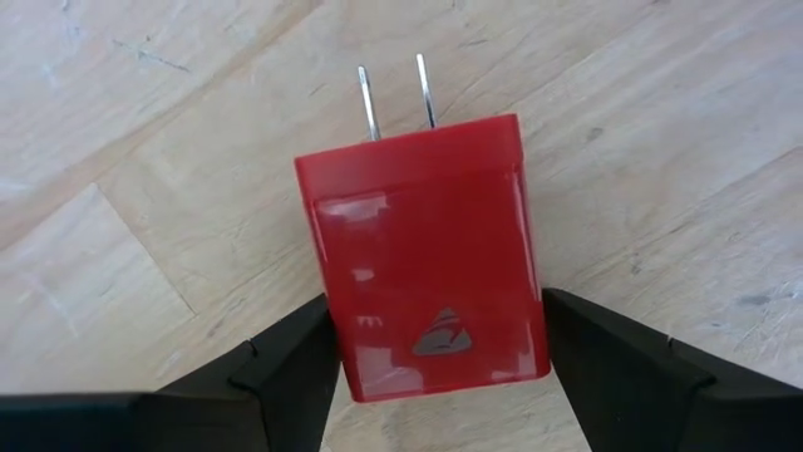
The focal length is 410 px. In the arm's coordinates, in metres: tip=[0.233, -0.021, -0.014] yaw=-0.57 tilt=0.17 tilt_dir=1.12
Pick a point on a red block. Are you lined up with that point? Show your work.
Red block: at (427, 263)
Where the gripper would land: (442, 301)
Error right in the picture ≈ -0.005 m
Error up in the picture ≈ 0.017 m
Picture right, in the arm's axes = (cos(yaw), sin(yaw)) = (cos(-0.57), sin(-0.57)) = (0.842, -0.540)
Picture up, in the arm's axes = (-sin(yaw), cos(yaw)) = (0.540, 0.842)
Move = error right · picture right + error up · picture up = -0.005 · (0.842, -0.540) + 0.017 · (0.540, 0.842) = (0.005, 0.017) m
Target = tip + move = (0.233, -0.021) + (0.005, 0.017) = (0.238, -0.004) m
Length of the move = √(0.005² + 0.017²) = 0.018 m
Lined up (within 0.02 m)? 0.018 < 0.02, so yes
